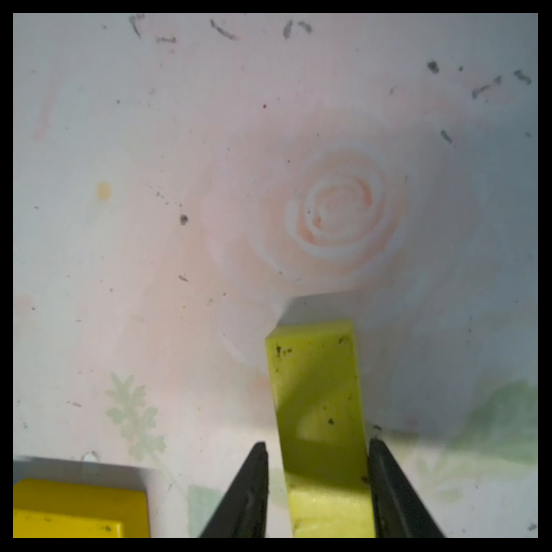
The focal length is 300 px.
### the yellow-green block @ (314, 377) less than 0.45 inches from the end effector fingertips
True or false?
false

